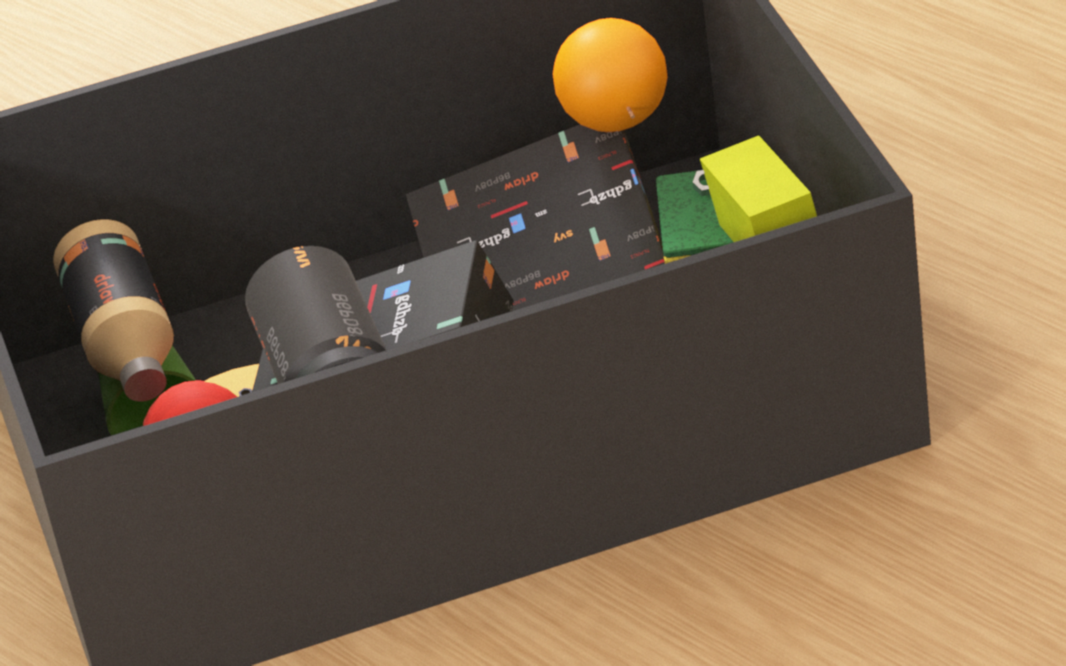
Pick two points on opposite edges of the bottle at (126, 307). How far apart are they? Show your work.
Actual size ≈ 6.2 cm
Edges: (76, 326), (159, 295)
Size in pixels = √((159 - 76)² + (326 - 295)²) = 89 px
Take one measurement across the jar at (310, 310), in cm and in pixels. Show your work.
Actual size ≈ 7.3 cm
Edges: (257, 333), (359, 290)
Size in pixels = √((359 - 257)² + (333 - 290)²) = 111 px
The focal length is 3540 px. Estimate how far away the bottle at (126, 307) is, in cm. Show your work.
Distance from the camera = focal length · actual size / size in pixels = 3540 · 6.2 / 89 = 246.6 cm
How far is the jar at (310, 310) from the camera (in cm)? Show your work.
Distance from the camera = focal length · actual size / size in pixels = 3540 · 7.3 / 111 = 232.8 cm
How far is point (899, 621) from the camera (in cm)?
234.3
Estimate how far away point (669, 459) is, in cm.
240.2
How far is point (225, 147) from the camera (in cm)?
261.8
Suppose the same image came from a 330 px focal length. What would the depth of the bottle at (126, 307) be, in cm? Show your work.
Distance from the camera = focal length · actual size / size in pixels = 330 · 6.2 / 89 = 23.0 cm
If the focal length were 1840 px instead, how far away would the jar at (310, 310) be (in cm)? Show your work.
Distance from the camera = focal length · actual size / size in pixels = 1840 · 7.3 / 111 = 121.0 cm
